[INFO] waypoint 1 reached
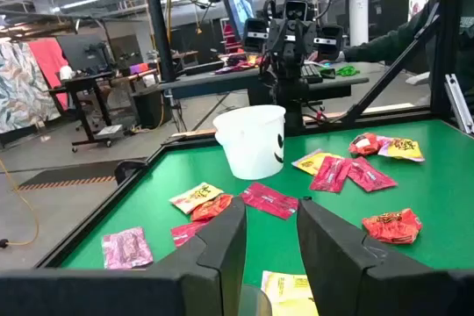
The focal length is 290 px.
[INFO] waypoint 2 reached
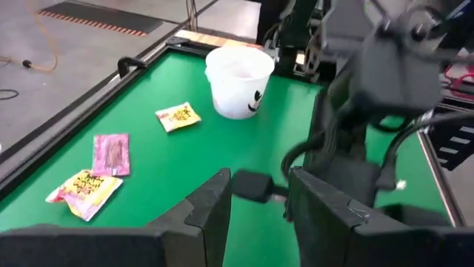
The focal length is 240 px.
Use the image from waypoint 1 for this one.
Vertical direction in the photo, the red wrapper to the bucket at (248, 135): up.
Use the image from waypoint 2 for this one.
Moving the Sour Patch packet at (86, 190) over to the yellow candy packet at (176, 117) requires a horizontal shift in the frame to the right.
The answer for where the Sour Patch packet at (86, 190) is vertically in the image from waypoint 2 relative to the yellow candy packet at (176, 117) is down.
